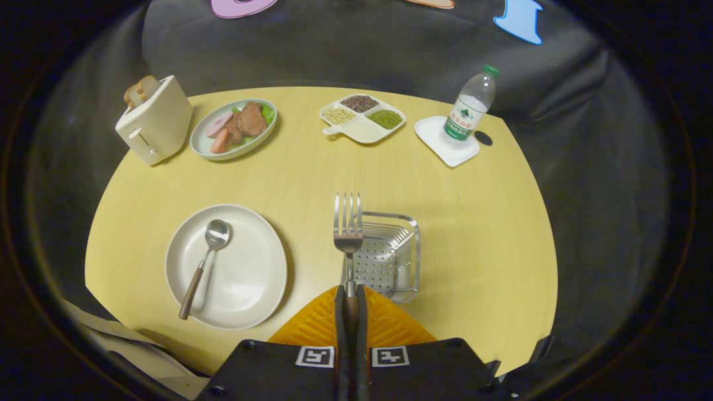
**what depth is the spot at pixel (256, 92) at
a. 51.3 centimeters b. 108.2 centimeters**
a.

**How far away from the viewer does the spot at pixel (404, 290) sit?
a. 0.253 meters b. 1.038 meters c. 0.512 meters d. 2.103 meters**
a.

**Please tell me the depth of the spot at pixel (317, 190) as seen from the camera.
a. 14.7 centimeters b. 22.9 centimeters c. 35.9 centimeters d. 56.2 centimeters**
c.

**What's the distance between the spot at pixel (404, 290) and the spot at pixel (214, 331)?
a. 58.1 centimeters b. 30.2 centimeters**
b.

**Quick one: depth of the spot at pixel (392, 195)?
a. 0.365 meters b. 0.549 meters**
a.

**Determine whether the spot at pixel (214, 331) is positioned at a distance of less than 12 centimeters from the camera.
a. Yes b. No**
b.

